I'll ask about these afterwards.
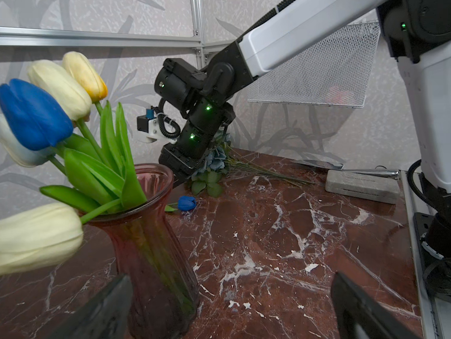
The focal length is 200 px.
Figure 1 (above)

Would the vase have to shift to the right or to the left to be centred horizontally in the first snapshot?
right
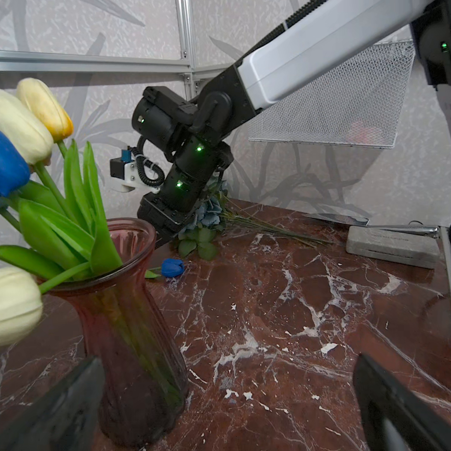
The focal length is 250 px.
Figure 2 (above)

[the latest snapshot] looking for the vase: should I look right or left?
left
